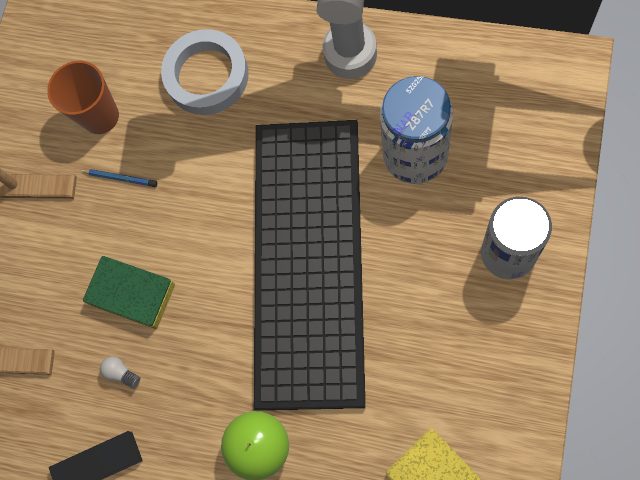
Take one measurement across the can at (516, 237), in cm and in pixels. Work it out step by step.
True span: about 6.3 cm
Endpoints: (487, 228), (544, 247)
Span in pixels = sqrt((544 - 487)^2 + (247 - 228)^2) = 60 px
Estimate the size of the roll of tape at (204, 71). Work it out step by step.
True span: about 10.8 cm
Endpoints: (166, 87), (244, 56)
Span in pixels = sqrt((244 - 166)^2 + (87 - 56)^2) = 84 px
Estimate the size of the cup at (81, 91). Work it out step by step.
True span: about 9.5 cm
Endpoints: (54, 73), (118, 116)
Span in pixels = sqrt((118 - 54)^2 + (116 - 73)^2) = 77 px
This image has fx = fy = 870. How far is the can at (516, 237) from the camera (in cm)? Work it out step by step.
Depth = focal length * true span / span in pixels = 870 * 6.3 / 60 = 91.3 cm
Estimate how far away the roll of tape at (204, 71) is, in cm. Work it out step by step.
Depth = focal length * true span / span in pixels = 870 * 10.8 / 84 = 111.9 cm
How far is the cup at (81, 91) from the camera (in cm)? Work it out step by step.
Depth = focal length * true span / span in pixels = 870 * 9.5 / 77 = 107.3 cm
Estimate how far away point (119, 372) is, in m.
1.025
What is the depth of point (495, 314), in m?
1.023
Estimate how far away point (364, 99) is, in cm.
111.3
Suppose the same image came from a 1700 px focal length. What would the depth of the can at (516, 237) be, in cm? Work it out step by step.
Depth = focal length * true span / span in pixels = 1700 * 6.3 / 60 = 178.5 cm
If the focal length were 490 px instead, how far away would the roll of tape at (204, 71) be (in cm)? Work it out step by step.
Depth = focal length * true span / span in pixels = 490 * 10.8 / 84 = 63.0 cm
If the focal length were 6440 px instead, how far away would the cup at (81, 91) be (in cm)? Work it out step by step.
Depth = focal length * true span / span in pixels = 6440 * 9.5 / 77 = 794.5 cm
